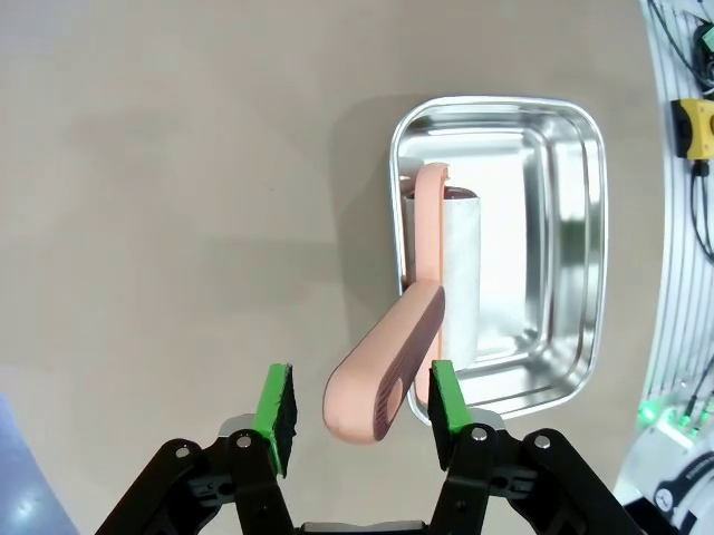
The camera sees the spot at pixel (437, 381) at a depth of 128 millimeters.
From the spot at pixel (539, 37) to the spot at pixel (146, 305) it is 325 millimeters.
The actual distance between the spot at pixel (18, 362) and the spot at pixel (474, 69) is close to 412 millimeters.
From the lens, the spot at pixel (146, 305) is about 247 millimeters away.
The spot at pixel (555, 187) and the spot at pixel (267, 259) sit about 193 millimeters from each other.
